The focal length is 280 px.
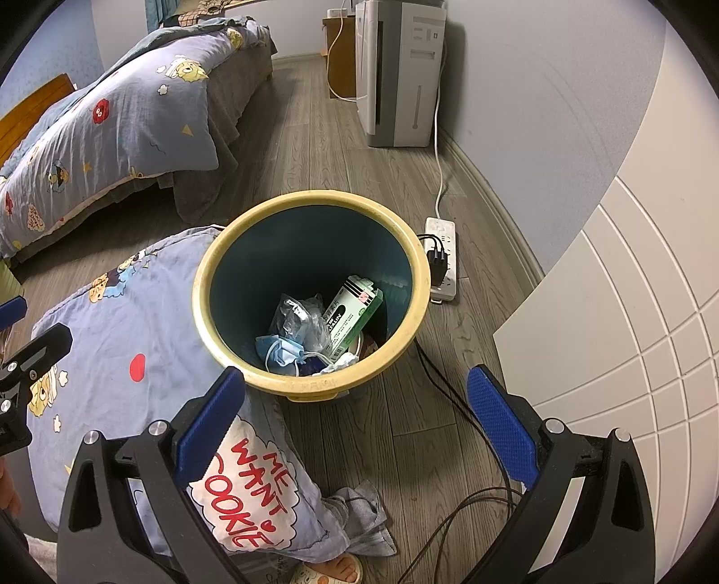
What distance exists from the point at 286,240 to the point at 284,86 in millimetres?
1776

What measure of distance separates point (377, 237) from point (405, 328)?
0.494ft

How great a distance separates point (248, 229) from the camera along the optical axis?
0.332 metres

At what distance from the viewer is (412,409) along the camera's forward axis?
1.484 feet

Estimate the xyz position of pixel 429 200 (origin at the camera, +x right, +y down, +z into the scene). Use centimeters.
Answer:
(21.2, -27.2, 74.8)

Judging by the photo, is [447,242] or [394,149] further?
[394,149]

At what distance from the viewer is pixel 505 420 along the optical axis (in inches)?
2.87

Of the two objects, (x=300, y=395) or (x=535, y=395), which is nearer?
(x=300, y=395)

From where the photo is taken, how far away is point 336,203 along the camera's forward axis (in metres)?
0.349

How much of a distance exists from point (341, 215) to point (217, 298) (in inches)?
7.55

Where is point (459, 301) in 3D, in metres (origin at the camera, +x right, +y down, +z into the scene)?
(0.223, 0.016, 0.569)

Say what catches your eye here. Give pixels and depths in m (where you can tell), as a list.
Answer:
- power strip (451,241): 0.629 m
- blue cartoon-print pillow (135,324): 0.282 m
- matching blue quilt (113,121)
- white air purifier (396,72): 0.663 m
- blue face mask (279,353): 0.348 m
- white panelled door (629,315)

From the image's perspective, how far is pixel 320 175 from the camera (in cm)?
81.5

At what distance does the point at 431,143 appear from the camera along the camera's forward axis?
36.18 inches

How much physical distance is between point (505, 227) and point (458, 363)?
379 mm

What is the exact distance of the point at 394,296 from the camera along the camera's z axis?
15.01 inches

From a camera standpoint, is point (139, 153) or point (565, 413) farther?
point (139, 153)

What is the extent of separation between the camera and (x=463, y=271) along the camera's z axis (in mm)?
611
